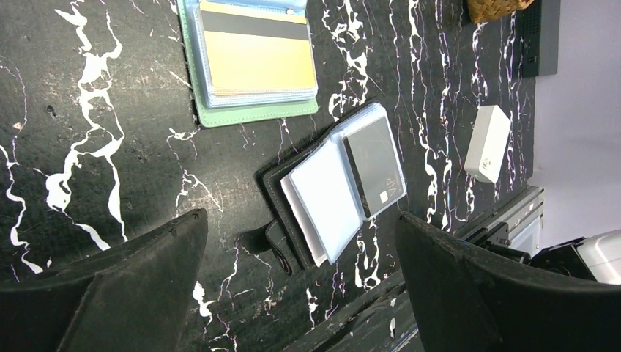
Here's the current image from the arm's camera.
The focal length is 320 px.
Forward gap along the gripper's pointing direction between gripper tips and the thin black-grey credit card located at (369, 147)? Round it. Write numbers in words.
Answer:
thirteen centimetres
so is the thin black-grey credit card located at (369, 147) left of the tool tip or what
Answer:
no
